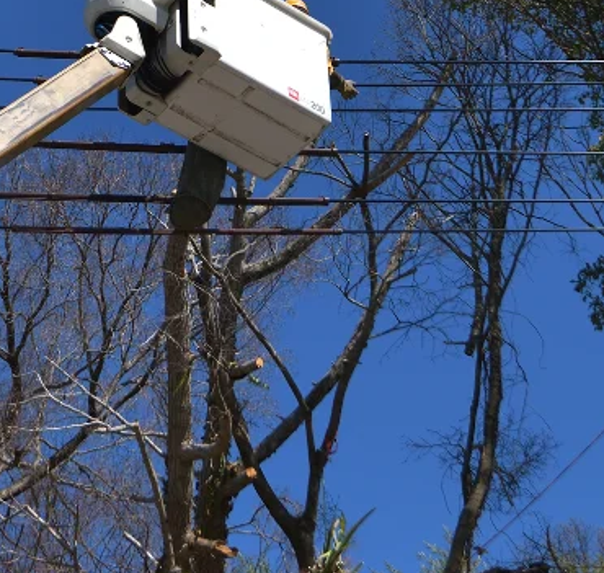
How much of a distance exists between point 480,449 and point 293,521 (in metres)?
2.74

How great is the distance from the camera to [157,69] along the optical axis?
6755 millimetres

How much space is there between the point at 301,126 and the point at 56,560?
28.1 feet

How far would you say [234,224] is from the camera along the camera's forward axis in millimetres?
16046

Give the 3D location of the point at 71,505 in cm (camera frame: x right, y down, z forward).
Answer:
(-250, 237, 1565)

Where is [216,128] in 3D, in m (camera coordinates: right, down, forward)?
(-0.40, -0.74, 6.82)

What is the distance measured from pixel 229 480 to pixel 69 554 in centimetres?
199

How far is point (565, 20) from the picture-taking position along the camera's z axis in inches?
705

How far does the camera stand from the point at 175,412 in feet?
41.5

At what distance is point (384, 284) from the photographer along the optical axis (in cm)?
1703

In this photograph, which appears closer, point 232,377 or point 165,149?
point 165,149

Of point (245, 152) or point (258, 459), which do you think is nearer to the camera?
point (245, 152)

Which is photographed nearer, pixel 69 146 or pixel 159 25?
pixel 159 25

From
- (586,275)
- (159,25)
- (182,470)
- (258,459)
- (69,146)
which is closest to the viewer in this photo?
(159,25)

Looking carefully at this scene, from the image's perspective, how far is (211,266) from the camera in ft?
47.7

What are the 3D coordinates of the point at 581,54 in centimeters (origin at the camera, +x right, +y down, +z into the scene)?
(335, -278, 1772)

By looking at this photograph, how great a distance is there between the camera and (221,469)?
13482 millimetres

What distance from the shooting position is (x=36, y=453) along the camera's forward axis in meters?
15.6

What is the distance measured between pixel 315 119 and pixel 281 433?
9395 millimetres

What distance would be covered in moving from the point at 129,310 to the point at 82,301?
24.4 inches

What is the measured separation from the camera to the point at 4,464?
15.5m

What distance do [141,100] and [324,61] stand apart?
98 centimetres

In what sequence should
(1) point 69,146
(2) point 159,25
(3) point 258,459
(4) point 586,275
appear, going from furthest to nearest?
(4) point 586,275 → (3) point 258,459 → (1) point 69,146 → (2) point 159,25
